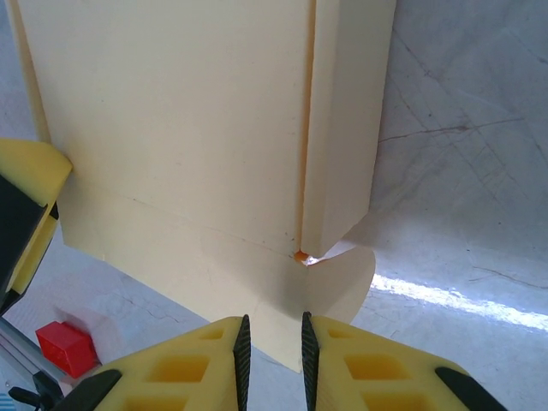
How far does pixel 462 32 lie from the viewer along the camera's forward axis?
0.092 metres

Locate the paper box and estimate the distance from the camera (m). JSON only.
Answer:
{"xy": [171, 128], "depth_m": 0.106}

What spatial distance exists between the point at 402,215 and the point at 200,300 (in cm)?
7.9

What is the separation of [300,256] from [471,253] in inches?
2.28

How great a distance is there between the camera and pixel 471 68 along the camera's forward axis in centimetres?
9.3

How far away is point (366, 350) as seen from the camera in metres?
0.069

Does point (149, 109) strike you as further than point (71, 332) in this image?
No

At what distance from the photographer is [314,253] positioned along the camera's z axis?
3.50 inches

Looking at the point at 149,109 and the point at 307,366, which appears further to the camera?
the point at 149,109

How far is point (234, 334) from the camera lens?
0.077 meters

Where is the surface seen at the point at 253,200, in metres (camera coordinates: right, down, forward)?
(-0.005, -0.002, 0.095)

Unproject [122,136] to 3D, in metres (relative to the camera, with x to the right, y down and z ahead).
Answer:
(-0.054, -0.026, 0.123)

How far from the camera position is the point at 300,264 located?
91 millimetres

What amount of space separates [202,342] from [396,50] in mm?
98

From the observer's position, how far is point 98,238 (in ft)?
0.521

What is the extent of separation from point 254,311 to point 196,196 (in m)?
0.041

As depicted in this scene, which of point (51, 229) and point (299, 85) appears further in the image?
point (51, 229)

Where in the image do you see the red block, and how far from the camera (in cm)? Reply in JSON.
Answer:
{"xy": [62, 347], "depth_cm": 29.8}

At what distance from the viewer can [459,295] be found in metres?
0.112
